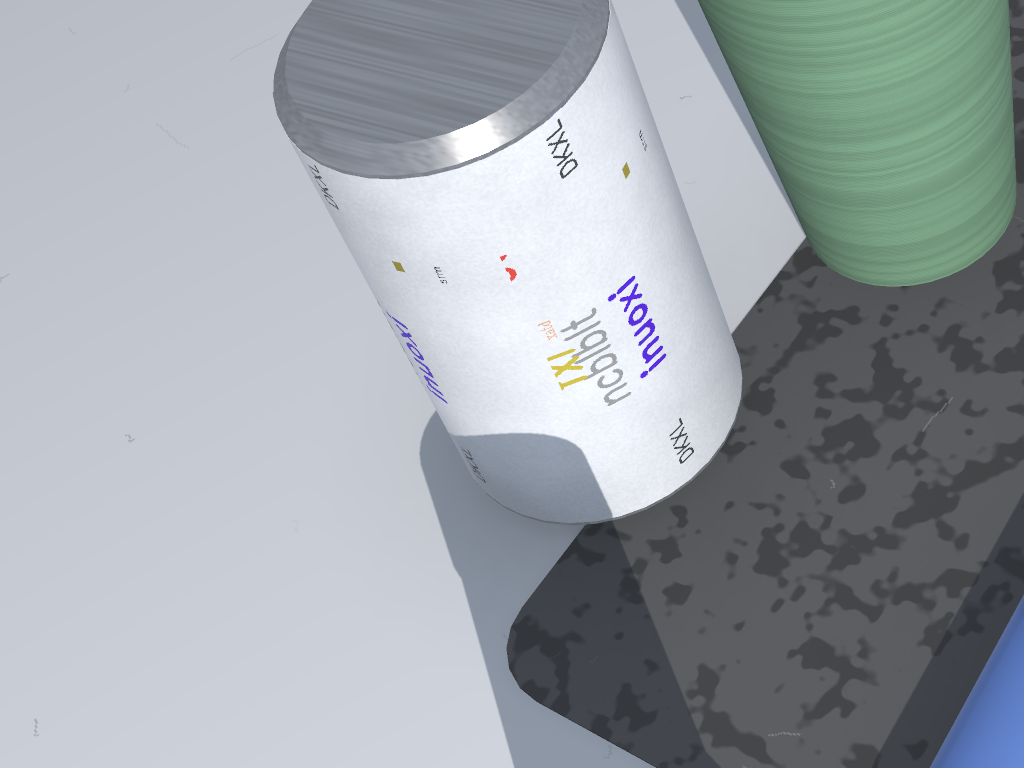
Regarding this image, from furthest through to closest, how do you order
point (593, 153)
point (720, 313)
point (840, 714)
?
point (720, 313) → point (840, 714) → point (593, 153)

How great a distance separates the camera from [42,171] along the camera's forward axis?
614mm

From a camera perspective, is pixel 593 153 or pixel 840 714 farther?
pixel 840 714

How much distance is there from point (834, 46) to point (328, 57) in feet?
0.323

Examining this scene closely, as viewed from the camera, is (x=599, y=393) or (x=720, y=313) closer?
(x=599, y=393)

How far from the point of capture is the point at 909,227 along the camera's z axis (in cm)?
48.0

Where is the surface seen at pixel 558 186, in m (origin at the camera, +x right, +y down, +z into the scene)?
(0.008, -0.036, 0.405)

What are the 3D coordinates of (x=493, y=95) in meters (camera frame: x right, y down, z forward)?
(-0.003, -0.051, 0.394)

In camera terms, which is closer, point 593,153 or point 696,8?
point 593,153

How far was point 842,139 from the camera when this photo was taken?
0.456 meters

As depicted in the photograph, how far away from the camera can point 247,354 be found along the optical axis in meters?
0.548

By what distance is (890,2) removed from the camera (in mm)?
422

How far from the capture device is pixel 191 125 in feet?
1.991

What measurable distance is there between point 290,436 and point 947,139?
0.170 metres

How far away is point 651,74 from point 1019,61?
0.305ft

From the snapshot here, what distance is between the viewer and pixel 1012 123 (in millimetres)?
483

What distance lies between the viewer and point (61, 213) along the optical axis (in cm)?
60.1

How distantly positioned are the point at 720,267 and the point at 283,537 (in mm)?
119

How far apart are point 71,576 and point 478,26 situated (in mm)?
186

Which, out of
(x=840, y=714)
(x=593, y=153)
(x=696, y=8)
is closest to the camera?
(x=593, y=153)

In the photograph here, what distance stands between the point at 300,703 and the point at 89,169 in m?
0.195

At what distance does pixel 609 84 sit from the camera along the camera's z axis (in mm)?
405

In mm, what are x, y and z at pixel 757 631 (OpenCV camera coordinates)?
(50, 51, 455)
